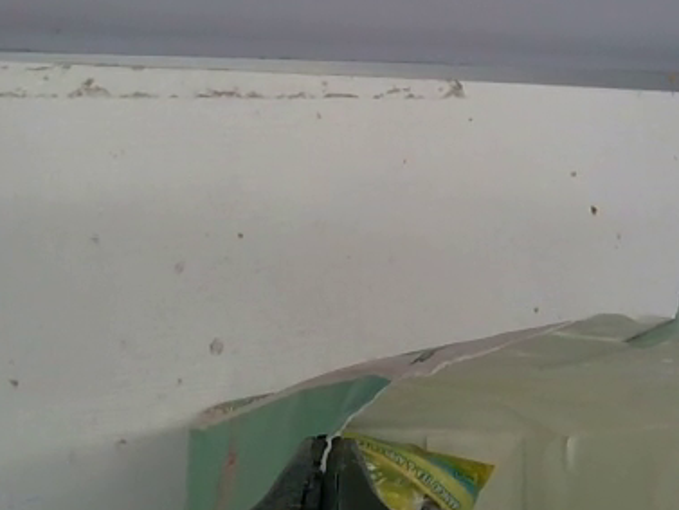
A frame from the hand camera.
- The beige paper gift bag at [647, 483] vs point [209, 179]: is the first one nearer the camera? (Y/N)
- Y
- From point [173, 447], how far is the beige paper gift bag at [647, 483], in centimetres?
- 22.8 centimeters
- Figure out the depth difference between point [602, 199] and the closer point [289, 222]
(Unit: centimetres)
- 9.6 centimeters
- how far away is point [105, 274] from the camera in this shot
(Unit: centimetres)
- 36.3 centimeters
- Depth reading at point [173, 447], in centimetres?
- 35.0 centimeters
